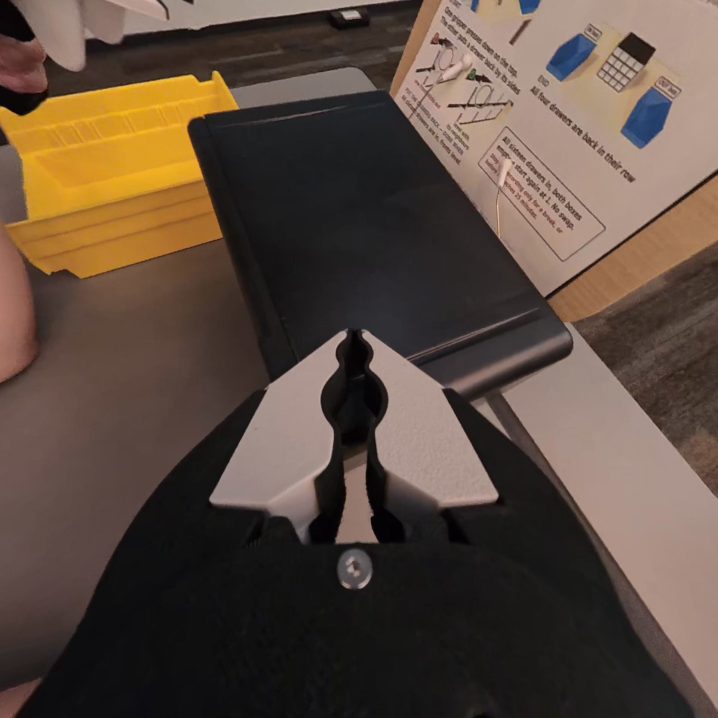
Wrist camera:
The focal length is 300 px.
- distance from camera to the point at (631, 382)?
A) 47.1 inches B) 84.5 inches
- A
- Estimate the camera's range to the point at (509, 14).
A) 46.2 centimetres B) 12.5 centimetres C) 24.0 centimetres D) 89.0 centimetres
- C
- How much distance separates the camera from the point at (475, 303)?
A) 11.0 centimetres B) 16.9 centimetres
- B
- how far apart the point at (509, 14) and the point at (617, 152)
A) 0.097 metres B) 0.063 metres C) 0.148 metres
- C
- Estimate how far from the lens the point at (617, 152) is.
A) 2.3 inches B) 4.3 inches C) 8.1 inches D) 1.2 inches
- C
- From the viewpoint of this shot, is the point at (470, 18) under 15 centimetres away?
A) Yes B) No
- B
